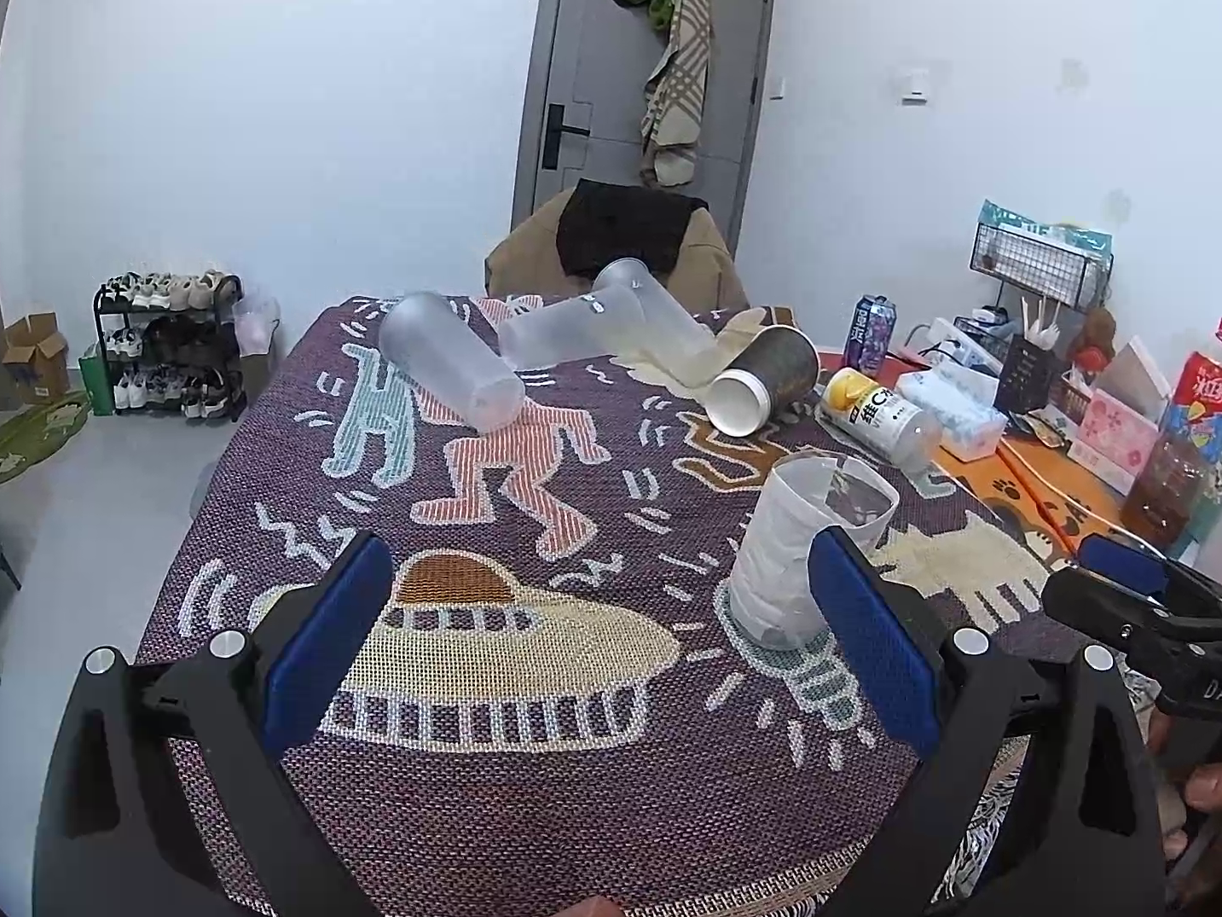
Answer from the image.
How far off is the plastic bottle seen at (x=870, y=412) from whoever took this picture?
(A) 102.8 cm
(B) 47.6 cm
(C) 22.1 cm
(D) 221.9 cm
=> B
The frosted cup seen at (x=425, y=339) width?
(A) 15.4 cm
(B) 23.2 cm
(C) 10.2 cm
(D) 6.8 cm
=> D
Judging by the image, how wide do you think the dark paper cup seen at (x=779, y=366) is?
(A) 12.3 cm
(B) 3.6 cm
(C) 6.6 cm
=> C
From where this photo was taken, how far away is the dark paper cup seen at (x=779, y=366)?
(A) 49.5 cm
(B) 88.4 cm
(C) 27.8 cm
(D) 15.6 cm
=> A
What's the depth of the woven cloth seen at (x=557, y=720) in this frame?
(A) 10.8 cm
(B) 21.4 cm
=> B
How far off is the frosted cup seen at (x=425, y=339) from whoever took this picture?
(A) 45.8 cm
(B) 19.0 cm
(C) 29.5 cm
(D) 12.2 cm
=> A
Say how far the plastic bottle seen at (x=870, y=412) is from the frosted cup seen at (x=425, y=339).
(A) 20.5 cm
(B) 92.7 cm
(C) 43.6 cm
=> C
